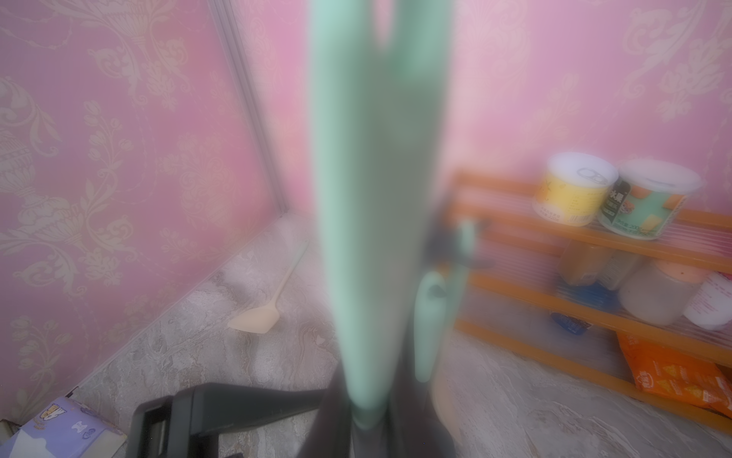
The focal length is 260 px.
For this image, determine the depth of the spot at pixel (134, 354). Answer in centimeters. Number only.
55.4
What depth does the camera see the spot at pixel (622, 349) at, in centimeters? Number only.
46.6
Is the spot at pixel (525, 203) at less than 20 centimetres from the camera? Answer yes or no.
No
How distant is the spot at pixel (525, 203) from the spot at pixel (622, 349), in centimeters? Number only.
33.9
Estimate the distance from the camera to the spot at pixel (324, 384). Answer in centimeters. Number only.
48.4
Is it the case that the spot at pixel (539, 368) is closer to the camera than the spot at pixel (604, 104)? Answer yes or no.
No
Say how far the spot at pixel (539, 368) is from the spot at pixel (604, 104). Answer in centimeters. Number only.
43.6
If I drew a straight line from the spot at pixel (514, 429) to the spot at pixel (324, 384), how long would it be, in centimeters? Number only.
32.9
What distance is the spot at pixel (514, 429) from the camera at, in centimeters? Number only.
41.9
